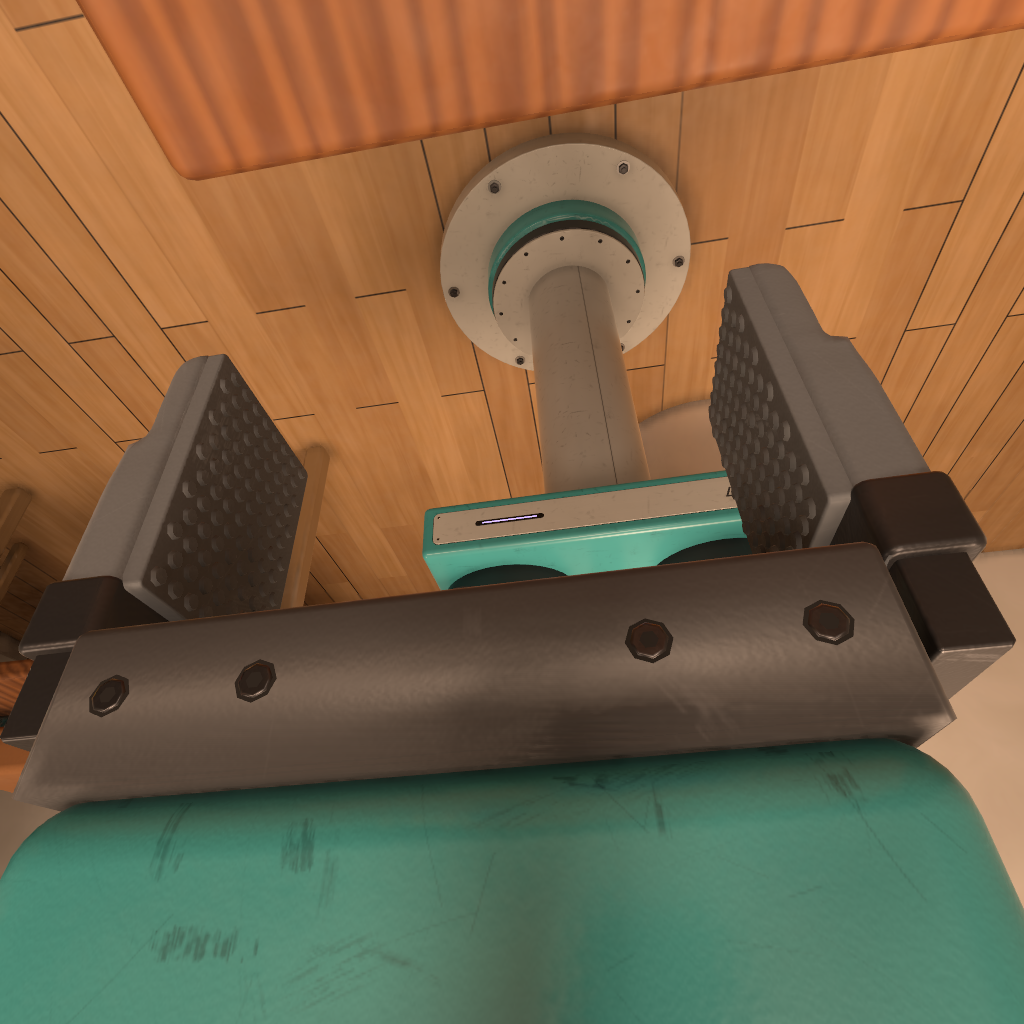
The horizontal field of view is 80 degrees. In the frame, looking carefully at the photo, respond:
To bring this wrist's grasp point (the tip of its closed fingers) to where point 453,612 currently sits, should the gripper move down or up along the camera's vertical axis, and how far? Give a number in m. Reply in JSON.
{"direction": "down", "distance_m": 0.038}

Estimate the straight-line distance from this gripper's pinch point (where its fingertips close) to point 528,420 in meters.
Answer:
1.634

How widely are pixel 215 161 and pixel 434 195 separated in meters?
0.886

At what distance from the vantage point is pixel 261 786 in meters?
0.064

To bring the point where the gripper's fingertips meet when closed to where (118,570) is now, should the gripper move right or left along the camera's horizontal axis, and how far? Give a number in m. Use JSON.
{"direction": "left", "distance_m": 0.052}

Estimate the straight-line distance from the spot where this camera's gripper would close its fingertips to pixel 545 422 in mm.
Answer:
900

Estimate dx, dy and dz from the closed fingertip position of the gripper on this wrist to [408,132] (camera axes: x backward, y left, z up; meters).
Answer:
(-0.291, 0.066, 0.235)

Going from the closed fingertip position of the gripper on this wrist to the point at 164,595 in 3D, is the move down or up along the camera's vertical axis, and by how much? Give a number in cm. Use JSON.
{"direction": "down", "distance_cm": 3.9}

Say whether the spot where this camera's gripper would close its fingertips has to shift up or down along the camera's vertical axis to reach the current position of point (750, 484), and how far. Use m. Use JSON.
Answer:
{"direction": "down", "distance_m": 0.021}

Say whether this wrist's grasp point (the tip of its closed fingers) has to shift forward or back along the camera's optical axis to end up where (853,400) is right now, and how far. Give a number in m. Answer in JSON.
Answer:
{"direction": "back", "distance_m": 0.044}

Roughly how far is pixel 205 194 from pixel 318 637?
1.428 metres

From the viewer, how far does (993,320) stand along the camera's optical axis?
59.99 inches

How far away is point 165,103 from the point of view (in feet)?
1.309

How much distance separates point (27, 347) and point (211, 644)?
1.858m

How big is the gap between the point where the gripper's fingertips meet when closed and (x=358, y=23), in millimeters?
372

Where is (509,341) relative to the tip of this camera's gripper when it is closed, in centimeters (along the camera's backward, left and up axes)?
(-133.4, 0.0, 38.3)

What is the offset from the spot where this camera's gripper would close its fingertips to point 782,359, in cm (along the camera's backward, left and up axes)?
(3.6, -4.7, -0.3)

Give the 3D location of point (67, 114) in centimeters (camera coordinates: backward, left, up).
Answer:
(-108.4, 79.0, 70.7)

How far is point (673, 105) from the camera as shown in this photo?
110.9 cm

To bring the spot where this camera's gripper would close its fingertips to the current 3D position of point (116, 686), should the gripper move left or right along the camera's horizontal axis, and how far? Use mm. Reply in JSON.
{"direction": "left", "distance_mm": 40}
